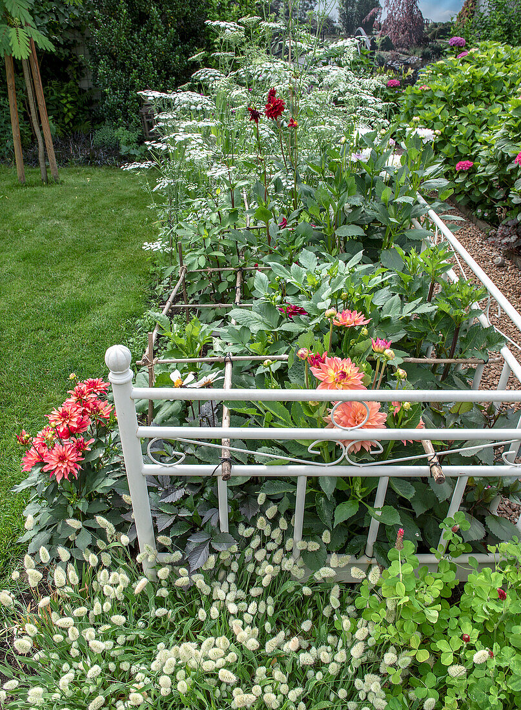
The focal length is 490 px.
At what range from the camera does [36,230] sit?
189 inches

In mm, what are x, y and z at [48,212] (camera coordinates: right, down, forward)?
(-2229, -1501, 5191)

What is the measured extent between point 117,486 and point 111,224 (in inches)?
153

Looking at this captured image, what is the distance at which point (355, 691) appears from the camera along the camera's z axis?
52.1 inches

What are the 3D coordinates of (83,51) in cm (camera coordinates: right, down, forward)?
(-269, -461, 753)

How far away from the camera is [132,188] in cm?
603

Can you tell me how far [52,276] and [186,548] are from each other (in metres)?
3.14

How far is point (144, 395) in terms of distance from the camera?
1259 mm

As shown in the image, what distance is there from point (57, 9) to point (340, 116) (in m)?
5.07

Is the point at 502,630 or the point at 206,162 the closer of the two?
the point at 502,630

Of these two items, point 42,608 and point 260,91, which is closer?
point 42,608

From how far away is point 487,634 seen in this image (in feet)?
4.32

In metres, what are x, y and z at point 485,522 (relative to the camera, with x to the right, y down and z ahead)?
(0.72, 0.54, 1.59)

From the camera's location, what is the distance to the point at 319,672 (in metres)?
1.23

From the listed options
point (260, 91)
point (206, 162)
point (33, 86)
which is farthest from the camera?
point (33, 86)

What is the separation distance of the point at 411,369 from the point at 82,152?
22.9 ft

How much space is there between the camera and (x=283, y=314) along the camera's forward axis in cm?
190

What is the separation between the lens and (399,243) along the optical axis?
2412 millimetres

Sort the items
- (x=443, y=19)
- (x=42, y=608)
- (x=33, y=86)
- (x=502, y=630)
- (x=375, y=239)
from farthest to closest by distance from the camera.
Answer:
1. (x=443, y=19)
2. (x=33, y=86)
3. (x=375, y=239)
4. (x=42, y=608)
5. (x=502, y=630)

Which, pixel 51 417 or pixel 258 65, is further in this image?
pixel 258 65

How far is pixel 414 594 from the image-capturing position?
1224 millimetres

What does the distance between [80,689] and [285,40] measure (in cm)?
364

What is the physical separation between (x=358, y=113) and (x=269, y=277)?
1950 mm
